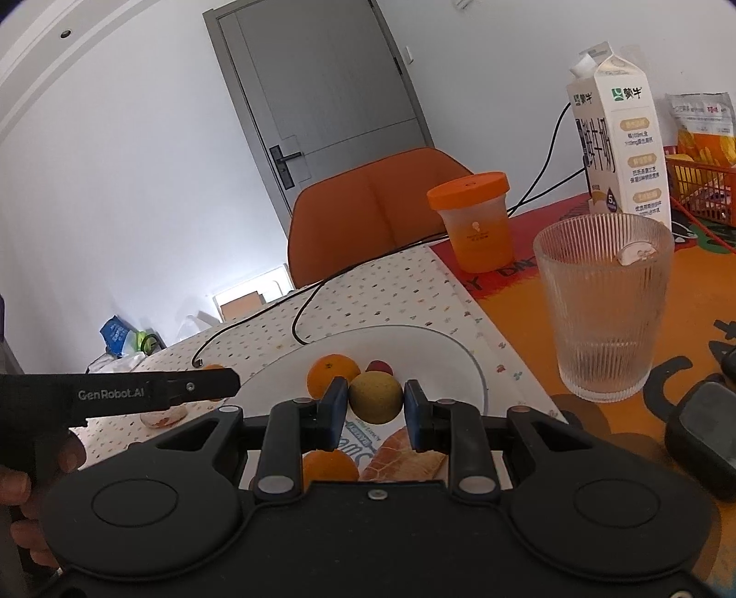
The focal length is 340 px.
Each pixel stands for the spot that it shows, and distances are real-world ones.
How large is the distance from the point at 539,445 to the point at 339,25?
1.880m

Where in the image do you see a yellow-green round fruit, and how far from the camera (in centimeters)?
[375,397], 11.9 centimeters

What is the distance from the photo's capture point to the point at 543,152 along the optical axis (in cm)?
77.3

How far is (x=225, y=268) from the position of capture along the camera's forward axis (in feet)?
5.431

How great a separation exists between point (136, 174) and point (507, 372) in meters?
1.942

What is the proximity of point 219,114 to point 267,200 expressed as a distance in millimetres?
527

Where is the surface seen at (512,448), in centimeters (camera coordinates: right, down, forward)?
(3.5, 3.7, 7.7)

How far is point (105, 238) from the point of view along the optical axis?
1.463 metres

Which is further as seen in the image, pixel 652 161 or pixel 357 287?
pixel 357 287

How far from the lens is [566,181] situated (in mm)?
704

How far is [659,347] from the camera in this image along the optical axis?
17.7cm

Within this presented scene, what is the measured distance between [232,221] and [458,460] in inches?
68.60

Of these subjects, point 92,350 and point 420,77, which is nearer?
point 420,77

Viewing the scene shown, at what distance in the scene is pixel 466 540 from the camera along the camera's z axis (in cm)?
4.2

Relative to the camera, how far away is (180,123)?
1.344 m

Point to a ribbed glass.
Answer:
(603,308)

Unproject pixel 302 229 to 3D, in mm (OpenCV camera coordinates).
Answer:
(-157, -158, 703)

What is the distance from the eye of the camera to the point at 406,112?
149.7cm

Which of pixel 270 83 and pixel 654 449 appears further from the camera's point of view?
pixel 270 83

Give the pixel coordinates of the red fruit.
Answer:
[380, 367]
